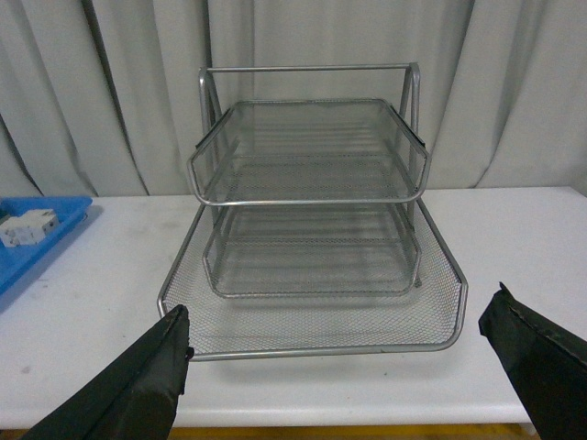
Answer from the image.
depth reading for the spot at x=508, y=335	3.6 inches.
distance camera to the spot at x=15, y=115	25.7 inches.
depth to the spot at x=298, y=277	21.0 inches.
